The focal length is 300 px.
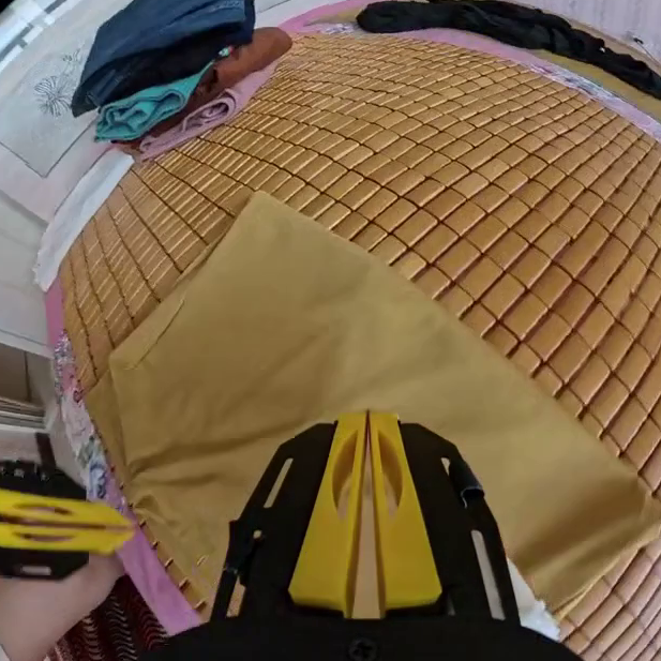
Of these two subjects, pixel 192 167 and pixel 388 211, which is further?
pixel 192 167

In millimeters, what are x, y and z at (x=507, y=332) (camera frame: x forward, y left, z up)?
(185, -119, 4)

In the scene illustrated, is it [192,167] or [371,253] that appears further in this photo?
[192,167]

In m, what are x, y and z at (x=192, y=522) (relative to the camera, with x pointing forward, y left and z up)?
(0.185, 0.111, -0.137)

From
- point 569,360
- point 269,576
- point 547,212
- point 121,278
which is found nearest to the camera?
point 269,576

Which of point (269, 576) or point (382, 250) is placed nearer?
point (269, 576)

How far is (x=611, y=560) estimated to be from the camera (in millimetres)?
98

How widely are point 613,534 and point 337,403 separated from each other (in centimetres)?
21.2

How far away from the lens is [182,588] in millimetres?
173

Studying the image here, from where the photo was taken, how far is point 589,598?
0.091 meters

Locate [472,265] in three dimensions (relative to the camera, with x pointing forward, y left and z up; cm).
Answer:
(21.3, -10.4, 5.4)

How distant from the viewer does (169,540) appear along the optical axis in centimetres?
18.8

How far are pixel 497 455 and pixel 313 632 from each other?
16.2 centimetres

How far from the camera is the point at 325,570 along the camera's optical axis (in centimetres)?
5.1

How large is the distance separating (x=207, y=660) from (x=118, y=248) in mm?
473

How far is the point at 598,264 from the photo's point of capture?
18.6 centimetres

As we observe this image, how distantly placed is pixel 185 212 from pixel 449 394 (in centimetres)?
35.0

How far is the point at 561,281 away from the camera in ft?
0.620

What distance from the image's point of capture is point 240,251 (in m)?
0.262

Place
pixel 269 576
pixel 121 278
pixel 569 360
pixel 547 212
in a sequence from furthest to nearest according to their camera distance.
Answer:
pixel 121 278 > pixel 547 212 > pixel 569 360 > pixel 269 576

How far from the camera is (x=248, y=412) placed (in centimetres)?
20.4

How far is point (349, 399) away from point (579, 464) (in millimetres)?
159

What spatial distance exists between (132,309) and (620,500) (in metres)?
0.468
